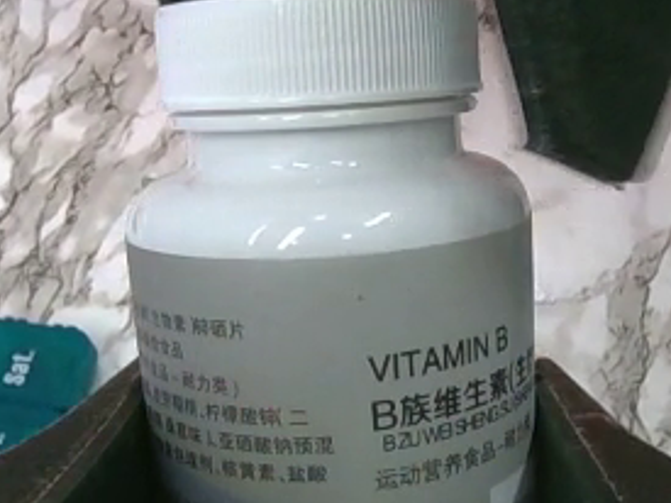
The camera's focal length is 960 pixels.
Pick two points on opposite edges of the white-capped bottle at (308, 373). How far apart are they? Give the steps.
Actual size ≈ 4.6 cm
Opposite edges: (141, 381), (534, 364)
Size in pixels = √((534 − 141)² + (381 − 364)²) = 393 px
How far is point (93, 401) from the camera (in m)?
0.122
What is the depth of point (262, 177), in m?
0.101
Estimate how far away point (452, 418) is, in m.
0.104
